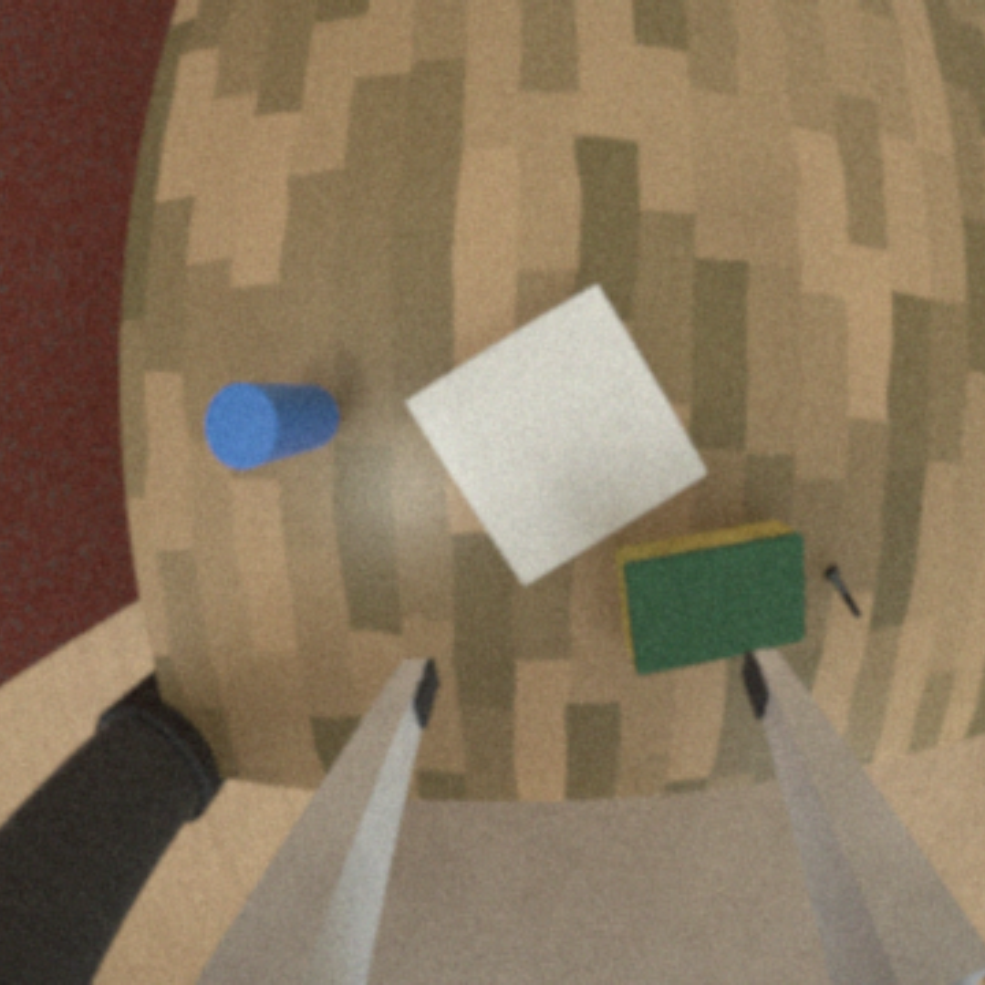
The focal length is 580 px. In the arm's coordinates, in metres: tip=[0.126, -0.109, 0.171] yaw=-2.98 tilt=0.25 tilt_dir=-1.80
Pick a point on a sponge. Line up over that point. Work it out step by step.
Sponge: at (712, 595)
Going straight down, the gripper lands at: (557, 529)
Offset right in the image ≈ 0.068 m
Offset up in the image ≈ -0.029 m
Image right, in the arm's axes = (cos(yaw), sin(yaw)) = (cos(-2.98), sin(-2.98)) = (-0.987, -0.161)
Image up, in the arm's axes = (-sin(yaw), cos(yaw)) = (0.161, -0.987)
Move = offset right * image right + offset up * image up = 0.068 * (-0.987, -0.161) + (-0.029) * (0.161, -0.987) = (-0.072, 0.018) m
Goal = tip + move = (0.126, -0.109) + (-0.072, 0.018) = (0.054, -0.091) m
Length of the move = sqrt((-0.072)^2 + 0.018^2) = 0.074 m
Already lined up (within 0.02 m)? 0.074 >= 0.02, so no
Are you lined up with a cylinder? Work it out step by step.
Cylinder: at (269, 422)
Going straight down, the gripper lands at: (557, 529)
Offset right in the image ≈ -0.104 m
Offset up in the image ≈ 0.057 m
Image right, in the arm's axes = (cos(yaw), sin(yaw)) = (cos(-2.98), sin(-2.98)) = (-0.987, -0.161)
Image up, in the arm's axes = (-sin(yaw), cos(yaw)) = (0.161, -0.987)
Move = offset right * image right + offset up * image up = -0.104 * (-0.987, -0.161) + 0.057 * (0.161, -0.987) = (0.112, -0.040) m
Goal = tip + move = (0.126, -0.109) + (0.112, -0.040) = (0.238, -0.149) m
Length of the move = sqrt(0.112^2 + (-0.040)^2) = 0.119 m
Lined up (within 0.02 m)? 0.119 >= 0.02, so no
